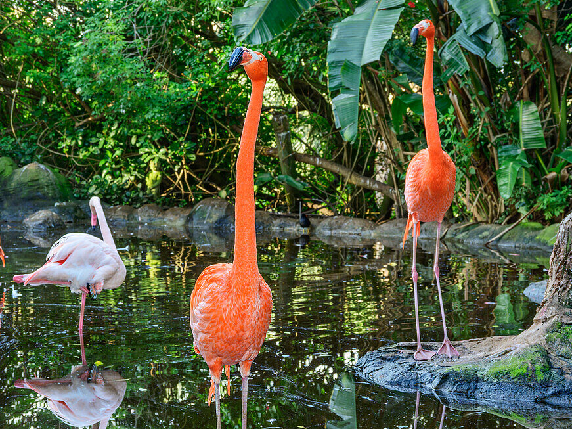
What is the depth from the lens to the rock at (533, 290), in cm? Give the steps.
Edges: (523, 291), (545, 291)
Real span across the line of sight ≈ 22.8 cm
Span in pixels = 545 - 523 = 22 px
Focal length ≈ 630 px
Distance from the camera = focal length × real span / span in pixels = 630 × 22.8 / 22 = 652.9 cm
